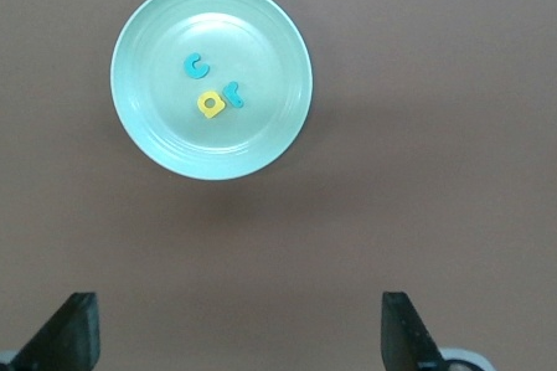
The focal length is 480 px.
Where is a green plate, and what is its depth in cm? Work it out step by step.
Position in the image: (247, 44)
Opposite edges: (123, 123), (299, 35)
Apparent size = sqrt((299 - 123)^2 + (123 - 35)^2) = 197 px
True size: about 19.4 cm
Depth = focal length * true size / apparent size = 480 * 19.4 / 197 = 47.3 cm
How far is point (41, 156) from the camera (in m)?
0.51
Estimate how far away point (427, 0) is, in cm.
47.6
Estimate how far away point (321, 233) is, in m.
0.52
